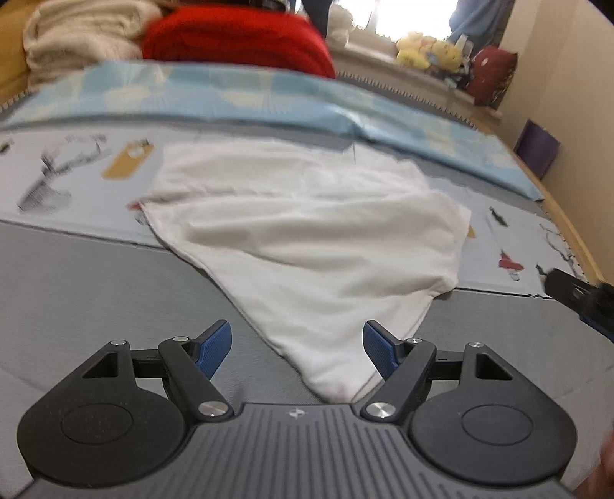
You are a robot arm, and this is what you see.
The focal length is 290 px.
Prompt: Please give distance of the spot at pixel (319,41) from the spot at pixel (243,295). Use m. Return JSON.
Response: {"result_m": 0.783}

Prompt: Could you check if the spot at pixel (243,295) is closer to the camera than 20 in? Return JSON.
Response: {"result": true}

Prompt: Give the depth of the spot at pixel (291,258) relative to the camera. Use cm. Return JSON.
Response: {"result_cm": 34.1}

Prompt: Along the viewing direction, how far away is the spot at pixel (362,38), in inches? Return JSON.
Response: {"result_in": 58.6}

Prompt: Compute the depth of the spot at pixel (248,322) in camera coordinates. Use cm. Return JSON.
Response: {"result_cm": 27.8}

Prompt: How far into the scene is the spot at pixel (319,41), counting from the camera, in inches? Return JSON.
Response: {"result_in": 26.2}

